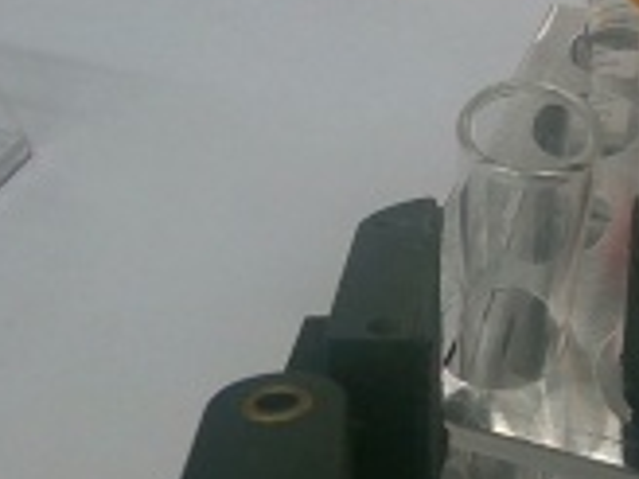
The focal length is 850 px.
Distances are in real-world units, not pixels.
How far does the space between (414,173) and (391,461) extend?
7.17 inches

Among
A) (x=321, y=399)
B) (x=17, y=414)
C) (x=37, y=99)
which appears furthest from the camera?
(x=37, y=99)

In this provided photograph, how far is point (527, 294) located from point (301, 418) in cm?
4.4

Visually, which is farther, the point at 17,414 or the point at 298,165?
the point at 298,165

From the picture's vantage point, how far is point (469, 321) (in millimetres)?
104

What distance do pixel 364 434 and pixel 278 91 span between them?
231 millimetres

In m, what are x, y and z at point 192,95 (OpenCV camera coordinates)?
(-0.042, -0.049, 0.306)

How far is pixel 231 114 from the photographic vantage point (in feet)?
0.962

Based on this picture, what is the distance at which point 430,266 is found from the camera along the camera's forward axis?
9.0cm

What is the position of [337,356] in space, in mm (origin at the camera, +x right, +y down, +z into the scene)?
(2, 11, 78)

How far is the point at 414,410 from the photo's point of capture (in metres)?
0.077

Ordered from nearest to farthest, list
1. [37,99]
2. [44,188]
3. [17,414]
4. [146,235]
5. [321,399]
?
[321,399] → [17,414] → [146,235] → [44,188] → [37,99]

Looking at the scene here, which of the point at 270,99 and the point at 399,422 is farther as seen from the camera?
the point at 270,99

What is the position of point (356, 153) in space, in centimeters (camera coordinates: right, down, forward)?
(1.2, -2.6, 26.7)

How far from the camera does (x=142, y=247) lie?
0.256m

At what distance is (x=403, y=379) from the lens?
77mm

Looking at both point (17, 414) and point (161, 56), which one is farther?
point (161, 56)

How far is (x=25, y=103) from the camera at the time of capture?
0.321 metres

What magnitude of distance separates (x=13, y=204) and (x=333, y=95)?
10.5 centimetres

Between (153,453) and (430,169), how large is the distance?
0.369 feet

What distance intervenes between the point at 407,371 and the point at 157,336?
0.531ft

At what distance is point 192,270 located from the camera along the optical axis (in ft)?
0.805

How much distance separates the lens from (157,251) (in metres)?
0.254
